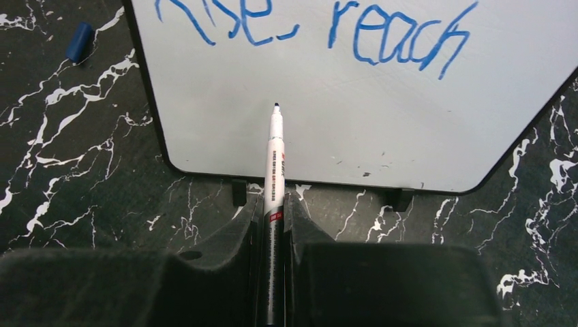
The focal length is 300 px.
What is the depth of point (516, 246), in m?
0.320
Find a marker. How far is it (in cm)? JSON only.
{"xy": [271, 274], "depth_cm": 11.2}
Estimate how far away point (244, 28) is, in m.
0.181
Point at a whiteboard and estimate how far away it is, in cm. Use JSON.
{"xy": [410, 83], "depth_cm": 20.6}
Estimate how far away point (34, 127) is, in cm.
28.3
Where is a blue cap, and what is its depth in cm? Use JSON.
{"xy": [77, 44], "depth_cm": 29.2}
